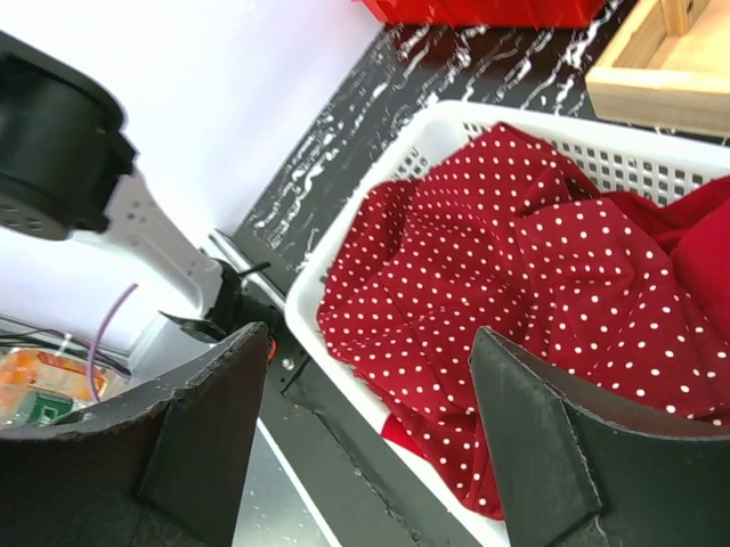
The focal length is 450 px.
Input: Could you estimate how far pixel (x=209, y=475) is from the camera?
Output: ~0.098 m
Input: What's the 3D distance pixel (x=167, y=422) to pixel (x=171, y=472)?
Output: ~0.010 m
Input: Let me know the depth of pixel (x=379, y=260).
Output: ~0.414 m
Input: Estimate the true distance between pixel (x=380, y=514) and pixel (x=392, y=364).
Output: ~0.197 m
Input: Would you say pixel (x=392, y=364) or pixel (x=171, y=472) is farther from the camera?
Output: pixel (x=392, y=364)
